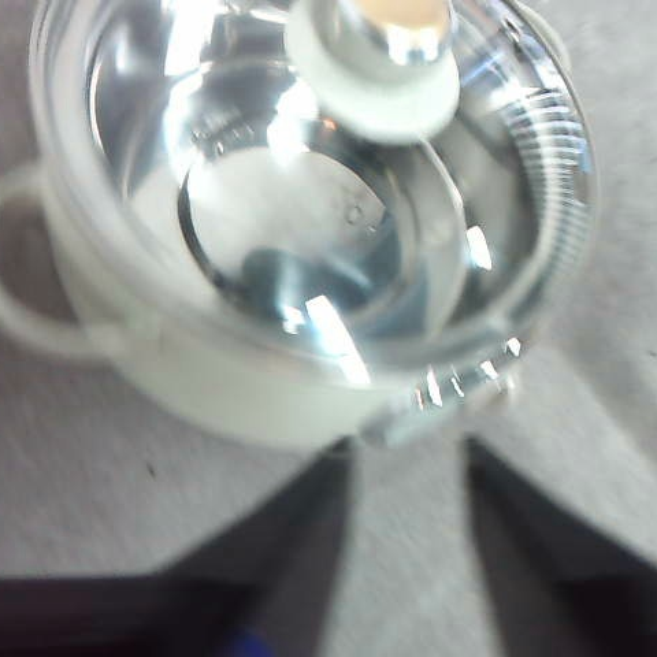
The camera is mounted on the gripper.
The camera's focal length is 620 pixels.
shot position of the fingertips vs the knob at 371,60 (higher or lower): lower
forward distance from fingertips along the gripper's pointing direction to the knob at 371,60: 12.1 cm
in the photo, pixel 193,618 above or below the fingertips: below
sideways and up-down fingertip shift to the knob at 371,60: 1.3 cm left, 8.3 cm up
